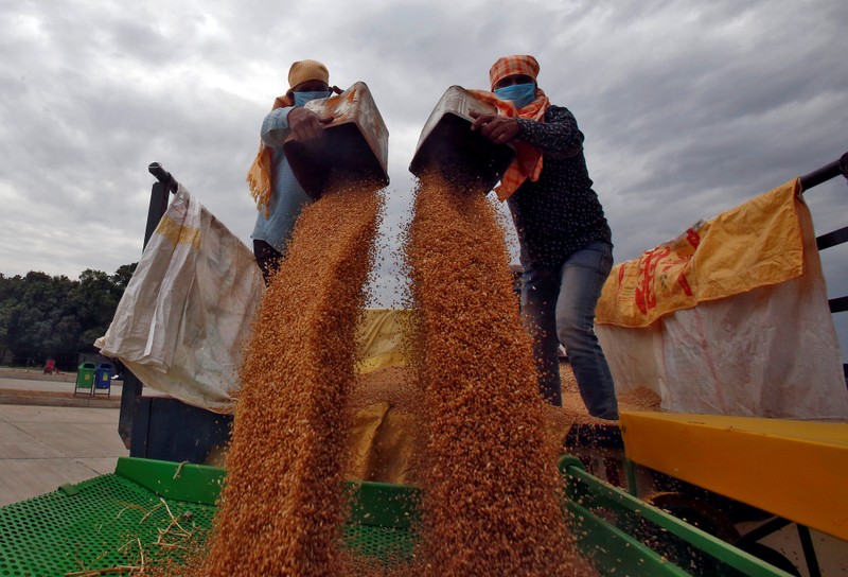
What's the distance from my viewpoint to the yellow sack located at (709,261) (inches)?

97.2

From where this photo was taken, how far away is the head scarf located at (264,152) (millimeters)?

2344

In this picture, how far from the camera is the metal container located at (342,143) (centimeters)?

209.6

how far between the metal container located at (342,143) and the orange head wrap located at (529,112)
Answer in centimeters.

77.1

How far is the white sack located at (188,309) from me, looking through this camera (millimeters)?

2276

